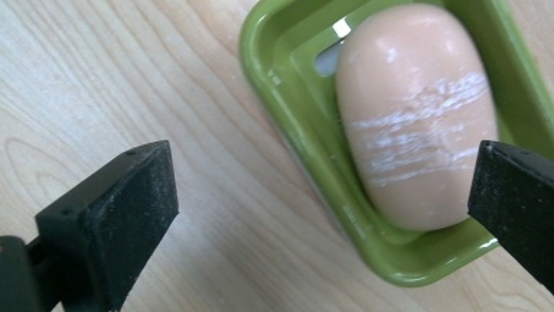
Would you mind estimating how wide the soap at (414, 100) is? Answer: 59 mm
I need the length of the soap at (414, 100). Answer: 92 mm
How far apart, point to point, are the soap at (414, 100) and the green dish at (289, 29)? Answer: 60 mm
Give the depth of the soap at (414, 100) relative to the camera. Answer: 119 mm
